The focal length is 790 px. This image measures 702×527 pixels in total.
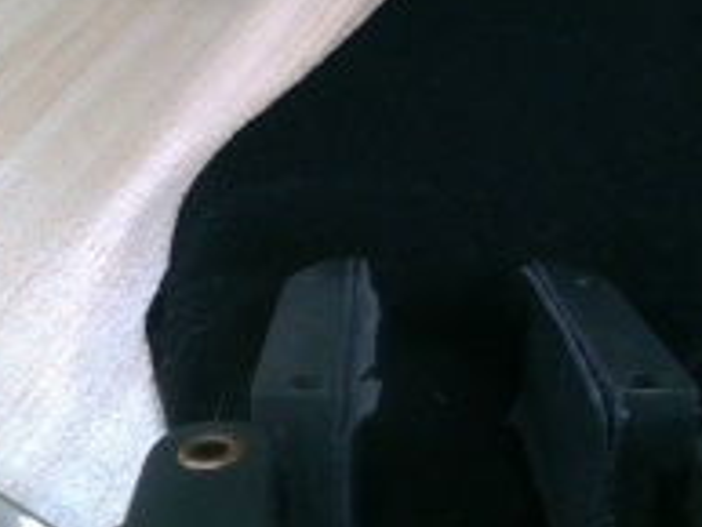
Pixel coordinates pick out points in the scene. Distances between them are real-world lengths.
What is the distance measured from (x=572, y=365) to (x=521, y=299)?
17 mm

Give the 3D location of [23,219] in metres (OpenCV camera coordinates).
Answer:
(-0.049, -0.006, 0.118)

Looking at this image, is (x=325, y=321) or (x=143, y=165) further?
(x=143, y=165)

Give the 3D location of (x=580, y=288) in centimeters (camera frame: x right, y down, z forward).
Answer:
(2.6, 0.3, 9.0)

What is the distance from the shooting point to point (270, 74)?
0.459ft

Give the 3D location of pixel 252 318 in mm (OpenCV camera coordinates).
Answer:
(-11, 6, 91)

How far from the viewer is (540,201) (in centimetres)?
10.6

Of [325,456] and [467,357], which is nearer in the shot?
[325,456]

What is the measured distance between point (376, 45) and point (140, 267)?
5.2cm

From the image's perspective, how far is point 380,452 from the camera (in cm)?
8.3

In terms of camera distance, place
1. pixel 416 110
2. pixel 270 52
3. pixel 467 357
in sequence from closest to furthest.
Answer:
pixel 467 357, pixel 416 110, pixel 270 52

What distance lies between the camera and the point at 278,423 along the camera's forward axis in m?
0.070

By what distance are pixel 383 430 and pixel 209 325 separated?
0.024 meters

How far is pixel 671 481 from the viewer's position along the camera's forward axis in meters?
0.069

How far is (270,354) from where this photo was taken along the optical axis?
7.7 centimetres

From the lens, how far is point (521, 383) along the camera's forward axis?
3.63 inches

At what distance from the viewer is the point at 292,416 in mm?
69

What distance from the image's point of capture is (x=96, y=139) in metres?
0.127

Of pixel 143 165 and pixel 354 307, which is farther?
pixel 143 165

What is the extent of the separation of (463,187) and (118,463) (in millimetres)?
58

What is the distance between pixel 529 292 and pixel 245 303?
33 millimetres

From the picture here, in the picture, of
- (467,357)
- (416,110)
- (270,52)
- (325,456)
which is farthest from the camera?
(270,52)
